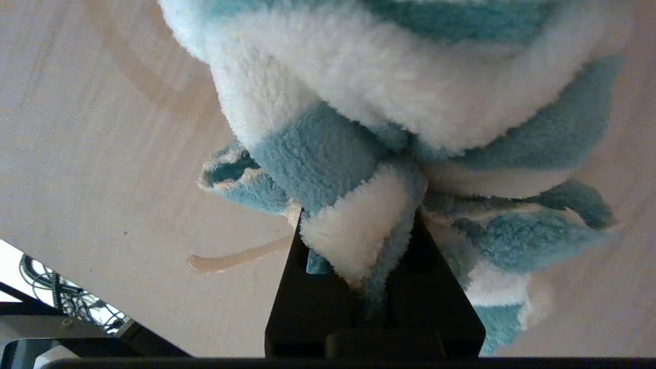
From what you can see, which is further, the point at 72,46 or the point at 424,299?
the point at 72,46

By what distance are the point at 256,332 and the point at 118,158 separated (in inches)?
5.37

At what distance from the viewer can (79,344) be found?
14.70 inches

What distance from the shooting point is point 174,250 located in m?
0.201

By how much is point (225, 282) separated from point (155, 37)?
0.484 feet

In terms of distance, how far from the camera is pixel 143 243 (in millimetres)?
206

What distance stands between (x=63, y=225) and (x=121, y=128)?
8.1 centimetres

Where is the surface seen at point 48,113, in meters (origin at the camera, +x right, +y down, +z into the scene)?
(-0.184, -0.048, 0.214)

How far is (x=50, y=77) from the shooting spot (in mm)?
211

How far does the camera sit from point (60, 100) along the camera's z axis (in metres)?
0.211

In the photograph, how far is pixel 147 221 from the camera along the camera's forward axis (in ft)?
0.667

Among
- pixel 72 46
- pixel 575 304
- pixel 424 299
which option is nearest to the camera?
pixel 424 299

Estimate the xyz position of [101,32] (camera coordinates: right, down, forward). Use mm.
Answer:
(-138, -93, 198)

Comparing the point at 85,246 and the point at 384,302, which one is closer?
the point at 384,302

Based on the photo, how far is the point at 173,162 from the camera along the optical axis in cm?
19.4

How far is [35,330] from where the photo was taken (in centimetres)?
36.8

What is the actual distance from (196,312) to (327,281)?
0.155 meters

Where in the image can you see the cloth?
(389,103)
